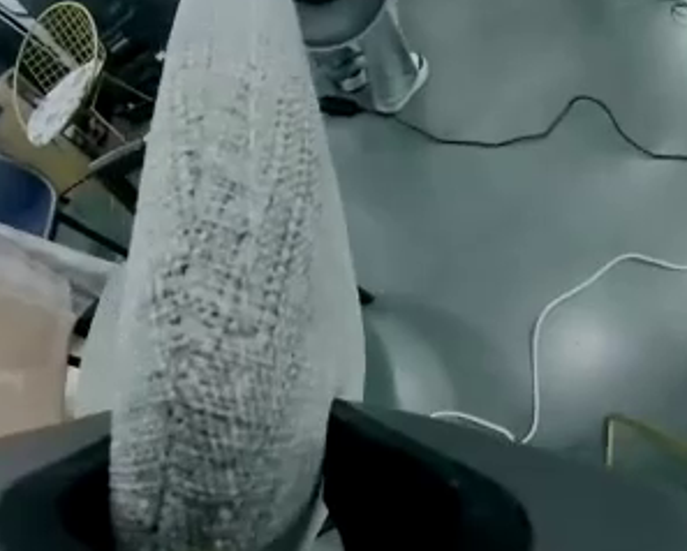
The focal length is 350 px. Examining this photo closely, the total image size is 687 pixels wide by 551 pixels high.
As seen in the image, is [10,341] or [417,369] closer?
[10,341]

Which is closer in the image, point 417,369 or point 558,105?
point 417,369

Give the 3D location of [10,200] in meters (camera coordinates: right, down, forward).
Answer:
(-0.927, -0.193, 0.690)

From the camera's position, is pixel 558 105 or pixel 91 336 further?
pixel 558 105

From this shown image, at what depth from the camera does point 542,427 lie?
2.184 feet

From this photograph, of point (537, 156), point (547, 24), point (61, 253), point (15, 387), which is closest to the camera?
point (15, 387)

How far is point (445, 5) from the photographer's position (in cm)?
115.7

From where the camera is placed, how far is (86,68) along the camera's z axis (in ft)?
3.180

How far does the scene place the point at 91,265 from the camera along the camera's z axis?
666mm

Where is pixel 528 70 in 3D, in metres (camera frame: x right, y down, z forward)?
(0.605, -0.610, 0.959)

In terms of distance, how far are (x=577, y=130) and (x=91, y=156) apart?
2.061 m

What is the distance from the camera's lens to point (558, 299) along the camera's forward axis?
743mm

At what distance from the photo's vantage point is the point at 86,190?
145.9cm

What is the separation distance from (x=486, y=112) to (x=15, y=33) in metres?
2.224

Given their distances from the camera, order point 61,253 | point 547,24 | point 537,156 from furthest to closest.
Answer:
point 547,24 → point 537,156 → point 61,253

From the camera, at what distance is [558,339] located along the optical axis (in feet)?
2.346

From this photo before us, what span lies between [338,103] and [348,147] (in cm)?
20.7

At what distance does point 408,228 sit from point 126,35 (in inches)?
56.00

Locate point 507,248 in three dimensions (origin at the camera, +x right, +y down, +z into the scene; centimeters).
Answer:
(38.9, -5.6, 81.7)

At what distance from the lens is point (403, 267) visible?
34.43 inches

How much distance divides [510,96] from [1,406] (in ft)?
4.738

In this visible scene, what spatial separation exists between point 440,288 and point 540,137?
0.506m

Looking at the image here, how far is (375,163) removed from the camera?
1002 millimetres
